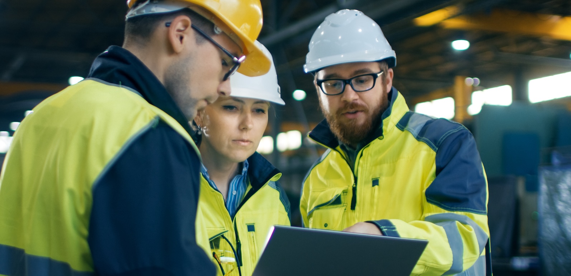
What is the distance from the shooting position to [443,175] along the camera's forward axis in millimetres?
1889

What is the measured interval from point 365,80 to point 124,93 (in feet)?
5.02

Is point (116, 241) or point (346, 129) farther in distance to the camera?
point (346, 129)

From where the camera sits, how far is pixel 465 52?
53.3 ft

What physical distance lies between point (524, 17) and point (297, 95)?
6698mm

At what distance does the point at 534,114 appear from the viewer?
5547mm

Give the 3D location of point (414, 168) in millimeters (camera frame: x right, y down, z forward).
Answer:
(542, 128, 2012)

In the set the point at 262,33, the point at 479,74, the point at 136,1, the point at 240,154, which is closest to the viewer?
the point at 136,1

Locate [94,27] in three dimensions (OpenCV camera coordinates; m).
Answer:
(-5.57, -3.24, 13.96)

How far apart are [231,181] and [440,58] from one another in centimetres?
1707

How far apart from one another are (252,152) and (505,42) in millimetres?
15358

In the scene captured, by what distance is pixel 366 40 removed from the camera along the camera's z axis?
2.40 meters

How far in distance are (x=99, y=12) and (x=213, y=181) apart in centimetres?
1318

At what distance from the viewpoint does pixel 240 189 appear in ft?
7.64

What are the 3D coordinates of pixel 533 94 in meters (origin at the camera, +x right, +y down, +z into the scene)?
(8.97, -1.57, 17.30)

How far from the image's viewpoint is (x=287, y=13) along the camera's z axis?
9688mm

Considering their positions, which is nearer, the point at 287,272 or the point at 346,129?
the point at 287,272

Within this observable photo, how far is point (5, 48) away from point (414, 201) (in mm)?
16786

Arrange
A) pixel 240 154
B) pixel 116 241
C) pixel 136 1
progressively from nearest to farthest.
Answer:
1. pixel 116 241
2. pixel 136 1
3. pixel 240 154

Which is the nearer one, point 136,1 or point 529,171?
point 136,1

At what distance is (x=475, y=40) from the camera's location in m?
15.1

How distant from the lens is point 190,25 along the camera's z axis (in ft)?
3.98

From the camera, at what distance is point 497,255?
15.5 feet
